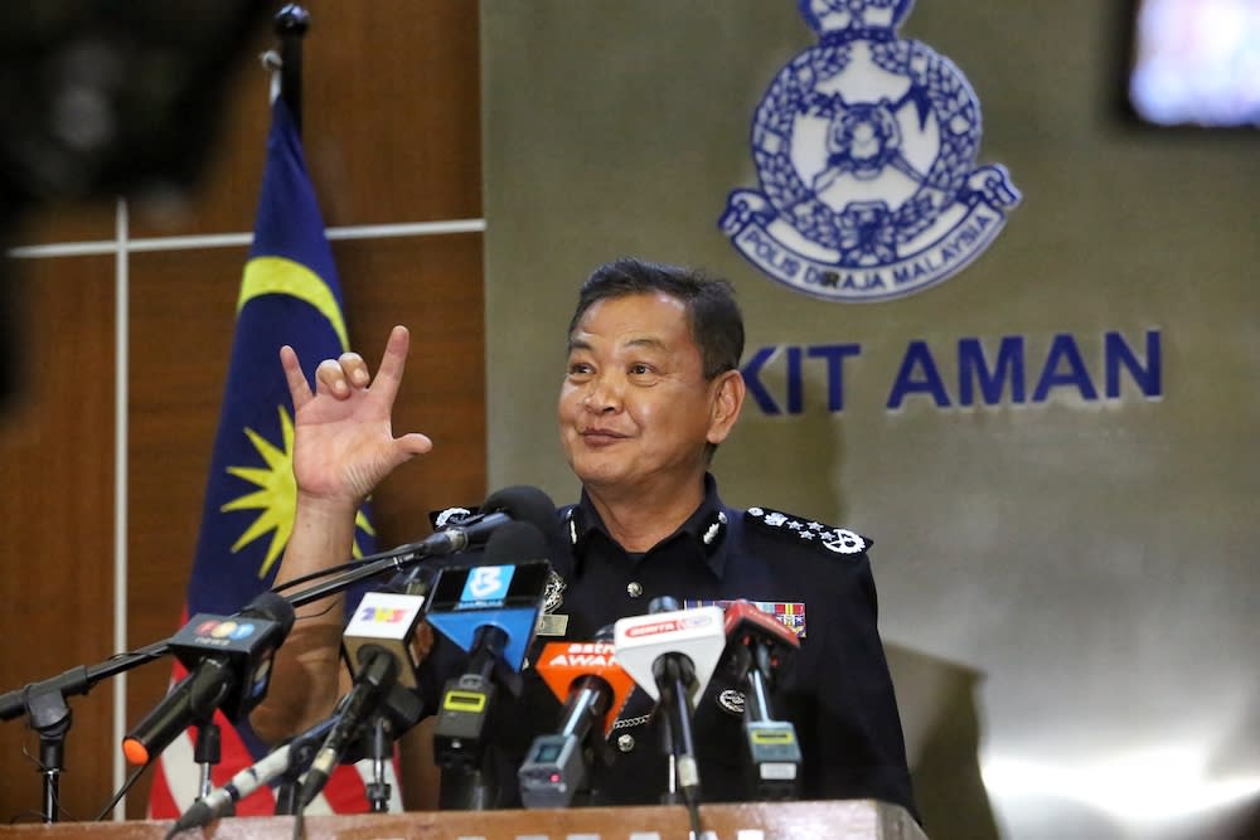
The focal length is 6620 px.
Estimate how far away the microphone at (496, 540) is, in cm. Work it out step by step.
Opposite edges: (429, 520), (559, 520)
Real size across the line of sight ≈ 10.9 cm
Size in pixels = 559 − 429 = 130 px
Depth = focal length × real size / size in pixels = 6620 × 10.9 / 130 = 555.1 cm
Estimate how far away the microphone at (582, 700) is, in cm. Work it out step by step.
Opposite edges: (598, 631), (571, 807)
Real size across the line of sight ≈ 14.5 cm
Size in pixels = √((598 − 571)² + (807 − 631)²) = 178 px
Depth = focal length × real size / size in pixels = 6620 × 14.5 / 178 = 539.3 cm
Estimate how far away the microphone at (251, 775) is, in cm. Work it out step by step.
Opposite edges: (165, 839), (334, 719)
Real size across the line of sight ≈ 16.9 cm
Size in pixels = √((334 − 165)² + (839 − 719)²) = 207 px
Depth = focal length × real size / size in pixels = 6620 × 16.9 / 207 = 540.5 cm
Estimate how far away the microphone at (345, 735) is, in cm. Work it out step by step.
Opposite edges: (388, 653), (301, 813)
Real size across the line of sight ≈ 14.7 cm
Size in pixels = √((388 − 301)² + (813 − 653)²) = 182 px
Depth = focal length × real size / size in pixels = 6620 × 14.7 / 182 = 534.7 cm
